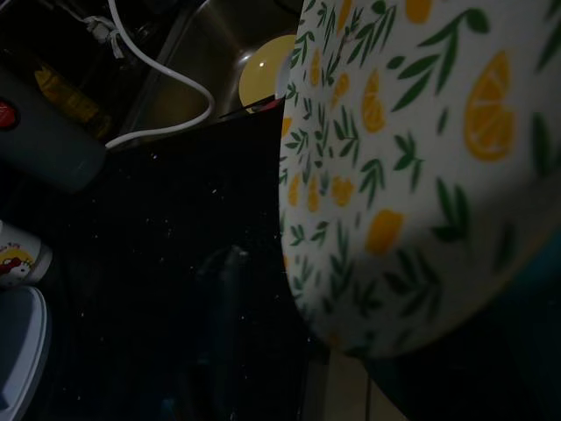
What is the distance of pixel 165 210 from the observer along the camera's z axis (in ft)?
1.47

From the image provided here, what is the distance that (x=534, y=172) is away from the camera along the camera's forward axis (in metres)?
0.07

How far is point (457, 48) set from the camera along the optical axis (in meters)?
0.09

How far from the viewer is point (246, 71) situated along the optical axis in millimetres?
883

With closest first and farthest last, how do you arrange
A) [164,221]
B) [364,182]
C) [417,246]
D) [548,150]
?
[548,150], [417,246], [364,182], [164,221]

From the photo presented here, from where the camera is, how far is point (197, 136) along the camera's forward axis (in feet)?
1.64

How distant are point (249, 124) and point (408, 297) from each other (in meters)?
0.38

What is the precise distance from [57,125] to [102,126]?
0.13 metres

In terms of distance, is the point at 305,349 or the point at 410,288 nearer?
the point at 410,288

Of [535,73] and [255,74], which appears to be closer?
[535,73]

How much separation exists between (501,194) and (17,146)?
62.0 cm

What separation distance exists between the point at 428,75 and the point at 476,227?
4.5 centimetres

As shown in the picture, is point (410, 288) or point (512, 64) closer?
point (512, 64)

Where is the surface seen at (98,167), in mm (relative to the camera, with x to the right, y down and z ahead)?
(-316, -67, 597)

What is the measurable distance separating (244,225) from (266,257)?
5.0 centimetres

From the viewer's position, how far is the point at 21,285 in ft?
1.62

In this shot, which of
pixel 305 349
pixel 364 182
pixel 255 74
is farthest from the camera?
pixel 255 74

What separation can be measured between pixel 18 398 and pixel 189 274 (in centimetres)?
24.2

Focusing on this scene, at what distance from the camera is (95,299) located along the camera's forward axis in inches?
17.01

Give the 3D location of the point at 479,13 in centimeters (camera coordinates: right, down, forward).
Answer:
(4.6, -4.6, 8.5)

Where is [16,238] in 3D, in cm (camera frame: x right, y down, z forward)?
(-37.6, 4.4, 49.0)

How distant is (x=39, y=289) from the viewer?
1.657 feet

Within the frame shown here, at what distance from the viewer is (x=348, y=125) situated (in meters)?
0.14
